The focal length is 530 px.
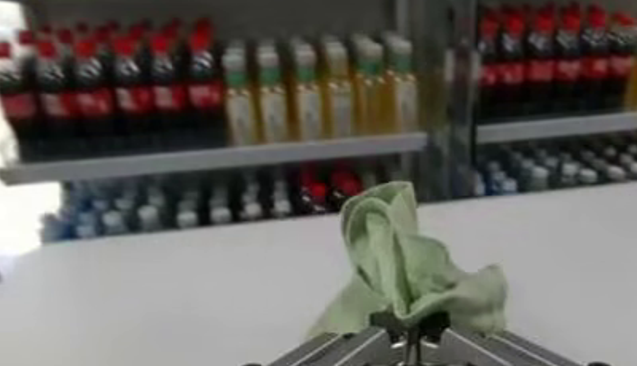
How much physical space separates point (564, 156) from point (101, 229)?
3.847 feet

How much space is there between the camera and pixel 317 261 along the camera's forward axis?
21.85 inches

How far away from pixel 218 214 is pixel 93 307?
2.246 ft

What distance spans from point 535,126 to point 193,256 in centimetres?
89.6

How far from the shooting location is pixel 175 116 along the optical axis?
3.682 feet

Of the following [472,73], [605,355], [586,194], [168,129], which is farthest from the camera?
[168,129]

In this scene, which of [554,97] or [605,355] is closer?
[605,355]

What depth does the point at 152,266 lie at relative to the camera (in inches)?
22.52

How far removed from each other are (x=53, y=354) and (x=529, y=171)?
1.11 m

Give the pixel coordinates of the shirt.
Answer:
(408,264)

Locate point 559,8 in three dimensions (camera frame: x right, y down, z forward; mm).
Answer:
(641, -463, 1337)

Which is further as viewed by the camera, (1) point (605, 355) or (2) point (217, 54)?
(2) point (217, 54)

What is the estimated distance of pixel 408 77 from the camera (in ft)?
3.74

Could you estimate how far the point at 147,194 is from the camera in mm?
1289

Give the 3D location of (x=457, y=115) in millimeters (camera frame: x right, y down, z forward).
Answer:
(291, -140, 1070)

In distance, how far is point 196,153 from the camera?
3.689ft

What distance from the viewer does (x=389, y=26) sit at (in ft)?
4.64

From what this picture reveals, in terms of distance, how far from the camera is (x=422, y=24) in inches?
43.93
